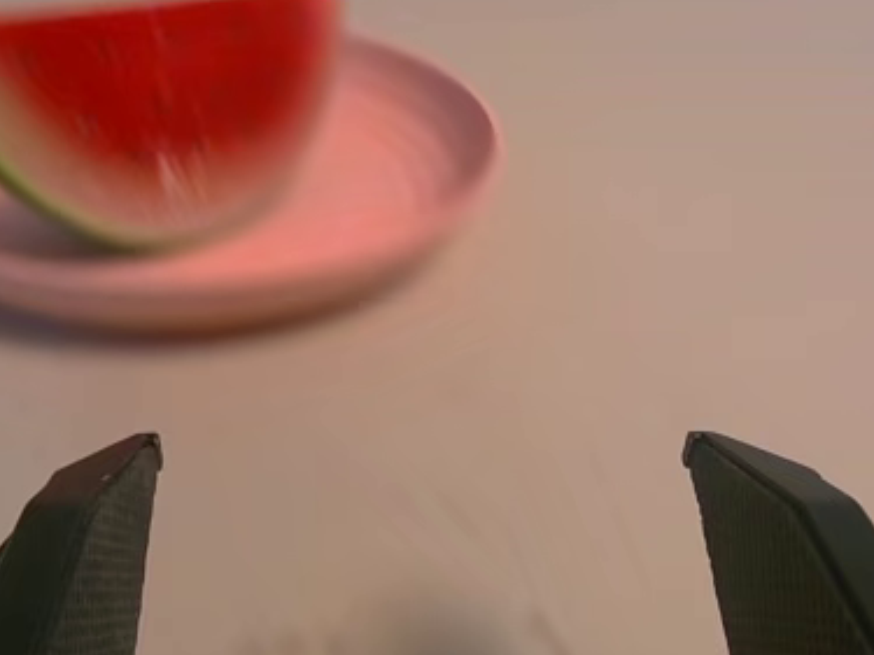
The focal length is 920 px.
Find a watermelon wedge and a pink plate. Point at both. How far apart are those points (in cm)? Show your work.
Watermelon wedge: at (154, 122), depth ≈ 23.3 cm
Pink plate: at (402, 162), depth ≈ 31.2 cm
Difference across the image ≈ 6.8 cm
Depth difference = 31.2 - 23.3 = 7.9 cm
Distance = √(difference across the image² + depth difference²) = √(6.8² + 7.9²) = 10.4 cm
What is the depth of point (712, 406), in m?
0.245
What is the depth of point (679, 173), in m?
0.333
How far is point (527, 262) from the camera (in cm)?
28.6
